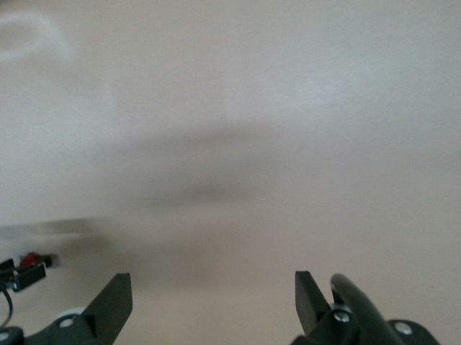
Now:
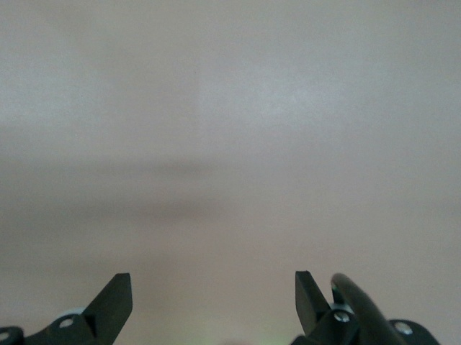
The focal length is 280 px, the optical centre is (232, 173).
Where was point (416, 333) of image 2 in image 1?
on the gripper
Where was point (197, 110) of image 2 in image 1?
[228, 162]
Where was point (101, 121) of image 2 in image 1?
[126, 185]
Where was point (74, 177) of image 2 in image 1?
[109, 245]
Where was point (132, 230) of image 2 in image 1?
[175, 294]
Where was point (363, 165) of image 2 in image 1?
[444, 204]
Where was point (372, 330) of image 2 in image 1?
on the gripper
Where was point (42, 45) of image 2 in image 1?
[58, 114]
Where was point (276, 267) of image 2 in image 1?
hidden
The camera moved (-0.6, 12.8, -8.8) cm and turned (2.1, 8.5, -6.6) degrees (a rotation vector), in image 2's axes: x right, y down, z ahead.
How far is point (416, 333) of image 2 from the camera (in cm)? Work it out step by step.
Same point in image 1: it moves with the camera, so can't triangulate
Depth ~ 9.2 cm
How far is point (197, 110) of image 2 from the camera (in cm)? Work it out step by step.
Same point in image 1: (228, 162)
Lens distortion: small
Corrected for the turn = (228, 162) rotated by (-2.1, -8.5, 6.6) degrees = (187, 169)
Parallax in y = 169 - 110 = 59 px
Pixels from centre = 169 - 173 = -4 px
Depth = (focal length * move down - pixels from centre * move ahead) / parallax = (280 * 12.8 - (-4) * (-8.8)) / 59 = (3584 - 35.2) / 59 = 3548.8 / 59 = 60.1 cm
